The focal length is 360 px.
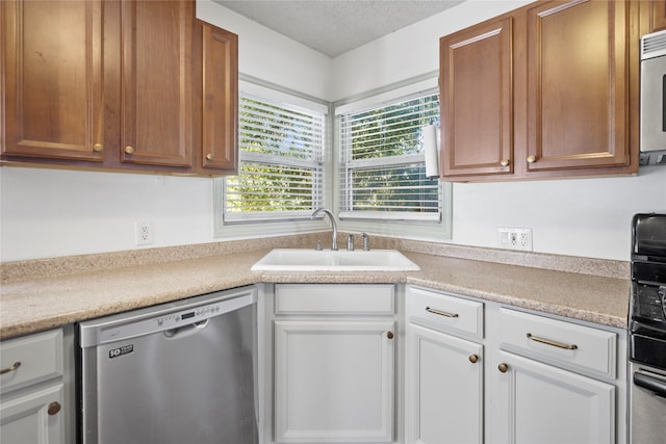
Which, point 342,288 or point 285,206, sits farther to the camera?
point 285,206

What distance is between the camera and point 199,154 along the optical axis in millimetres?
1694

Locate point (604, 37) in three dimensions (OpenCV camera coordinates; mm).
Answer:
(990, -672, 1306)

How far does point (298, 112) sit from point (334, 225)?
0.93 metres

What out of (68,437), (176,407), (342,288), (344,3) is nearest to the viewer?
(68,437)

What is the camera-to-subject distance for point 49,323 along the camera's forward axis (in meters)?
1.02

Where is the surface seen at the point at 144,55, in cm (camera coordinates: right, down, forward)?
(-78, -69, 148)

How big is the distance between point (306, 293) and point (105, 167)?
3.18 ft

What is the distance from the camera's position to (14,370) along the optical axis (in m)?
0.97

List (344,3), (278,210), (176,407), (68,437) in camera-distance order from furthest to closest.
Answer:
(278,210) > (344,3) > (176,407) > (68,437)

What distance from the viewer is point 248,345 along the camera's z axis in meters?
1.55

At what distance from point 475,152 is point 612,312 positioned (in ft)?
2.80

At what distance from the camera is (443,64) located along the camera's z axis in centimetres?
178

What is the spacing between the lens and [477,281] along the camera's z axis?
1.50m

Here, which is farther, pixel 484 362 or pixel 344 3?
pixel 344 3

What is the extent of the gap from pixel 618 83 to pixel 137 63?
1829mm

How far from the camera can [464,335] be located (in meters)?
1.42

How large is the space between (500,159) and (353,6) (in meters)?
1.29

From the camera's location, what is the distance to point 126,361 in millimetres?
1180

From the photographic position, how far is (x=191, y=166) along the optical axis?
1671 mm

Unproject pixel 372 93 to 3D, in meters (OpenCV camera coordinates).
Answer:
(0.28, -0.92, 2.55)

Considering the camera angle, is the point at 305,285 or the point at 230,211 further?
the point at 230,211

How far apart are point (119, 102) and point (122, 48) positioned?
0.22 metres
